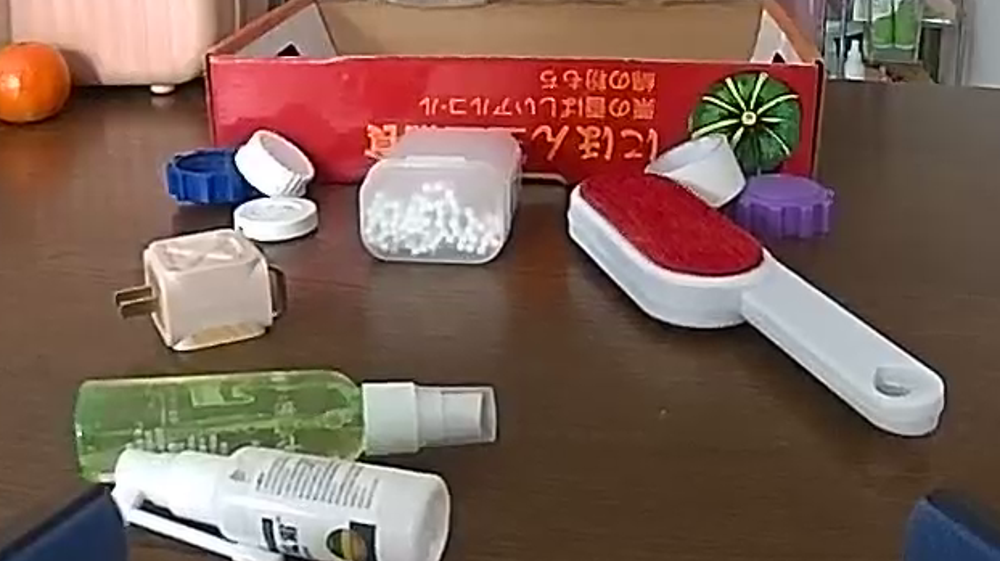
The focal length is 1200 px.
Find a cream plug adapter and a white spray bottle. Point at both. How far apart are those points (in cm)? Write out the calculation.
Cream plug adapter: pixel (204, 290), depth ≈ 44.7 cm
White spray bottle: pixel (293, 507), depth ≈ 31.0 cm
Offset in the image plane ≈ 7.8 cm
Depth offset = 44.7 - 31.0 = 13.7 cm
Total distance = √(offset in the image plane² + depth offset²) = √(7.8² + 13.7²) = 15.8 cm
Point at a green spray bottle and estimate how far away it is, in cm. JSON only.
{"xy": [277, 418], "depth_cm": 35.0}
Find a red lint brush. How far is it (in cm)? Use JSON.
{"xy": [743, 294], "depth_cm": 45.4}
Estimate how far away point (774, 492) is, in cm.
35.6
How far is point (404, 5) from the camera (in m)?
0.838
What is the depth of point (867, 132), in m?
0.745
